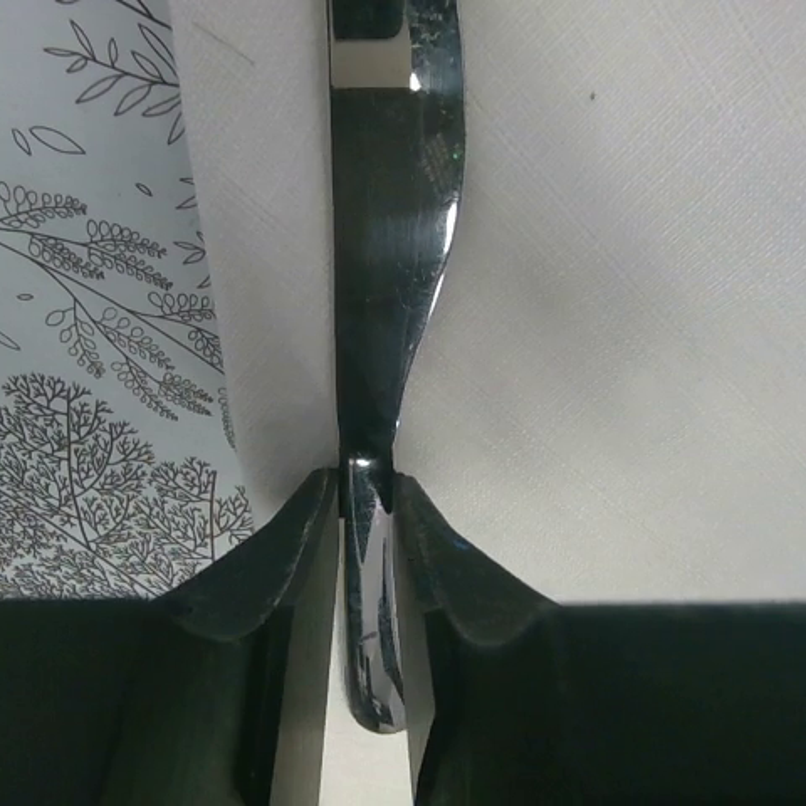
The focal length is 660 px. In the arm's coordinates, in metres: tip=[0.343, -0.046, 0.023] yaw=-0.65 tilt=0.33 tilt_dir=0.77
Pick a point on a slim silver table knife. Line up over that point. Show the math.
Slim silver table knife: pixel (395, 49)
Going straight down, the gripper lands at: (363, 482)
Offset right in the image ≈ 0.005 m
Offset up in the image ≈ 0.088 m
Image right, in the arm's axes = (cos(yaw), sin(yaw)) = (cos(-0.65), sin(-0.65)) = (0.796, -0.605)
Image up, in the arm's axes = (-sin(yaw), cos(yaw)) = (0.605, 0.796)
Move = offset right × image right + offset up × image up = 0.005 × (0.796, -0.605) + 0.088 × (0.605, 0.796) = (0.057, 0.067) m
Goal = tip + move = (0.343, -0.046) + (0.057, 0.067) = (0.400, 0.021) m
Length of the move = √(0.057² + 0.067²) = 0.088 m
Lined up before the move (within 0.02 m)? 0.088 ≥ 0.02, so no
